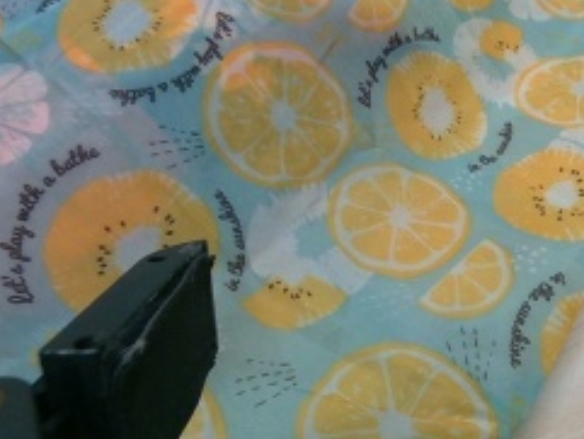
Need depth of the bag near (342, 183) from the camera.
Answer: 20.1 cm
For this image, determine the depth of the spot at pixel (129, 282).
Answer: 8.8 cm
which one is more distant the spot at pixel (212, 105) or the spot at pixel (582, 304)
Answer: the spot at pixel (212, 105)
